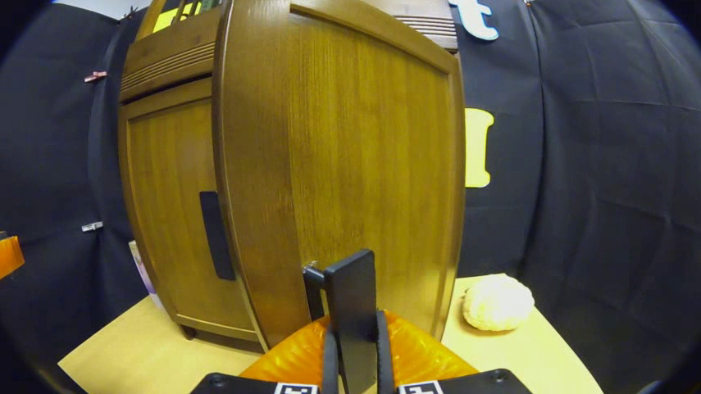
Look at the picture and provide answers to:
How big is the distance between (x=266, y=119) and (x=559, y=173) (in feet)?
3.645

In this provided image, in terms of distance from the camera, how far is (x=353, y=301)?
12.0cm

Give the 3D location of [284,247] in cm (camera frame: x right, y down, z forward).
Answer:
(-3.4, 3.0, 12.9)

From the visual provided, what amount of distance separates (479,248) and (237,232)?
1.073 metres

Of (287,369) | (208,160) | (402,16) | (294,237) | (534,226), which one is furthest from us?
(534,226)

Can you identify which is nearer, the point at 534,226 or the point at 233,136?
the point at 233,136

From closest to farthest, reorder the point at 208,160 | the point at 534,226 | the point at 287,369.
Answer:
1. the point at 287,369
2. the point at 208,160
3. the point at 534,226

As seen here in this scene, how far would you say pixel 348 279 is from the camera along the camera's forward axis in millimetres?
117

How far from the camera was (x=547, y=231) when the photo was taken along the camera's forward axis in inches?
34.27

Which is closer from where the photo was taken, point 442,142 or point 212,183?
point 442,142

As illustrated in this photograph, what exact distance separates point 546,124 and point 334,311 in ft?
3.846

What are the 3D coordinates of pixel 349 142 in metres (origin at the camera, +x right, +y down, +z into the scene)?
(-0.001, -0.040, 0.165)

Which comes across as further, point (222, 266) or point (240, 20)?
point (222, 266)

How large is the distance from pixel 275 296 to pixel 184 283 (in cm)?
40.7

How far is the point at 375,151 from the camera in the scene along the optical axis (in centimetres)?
18.7

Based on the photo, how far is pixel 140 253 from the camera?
373 mm

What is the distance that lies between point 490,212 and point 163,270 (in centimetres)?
107.0

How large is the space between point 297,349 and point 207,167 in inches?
12.67

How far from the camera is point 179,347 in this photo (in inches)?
17.67

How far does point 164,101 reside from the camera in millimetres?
306

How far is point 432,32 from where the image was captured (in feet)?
0.864

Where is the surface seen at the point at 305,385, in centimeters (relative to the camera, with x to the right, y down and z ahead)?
(-1.6, 7.2, 6.6)

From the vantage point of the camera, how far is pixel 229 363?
1.417ft
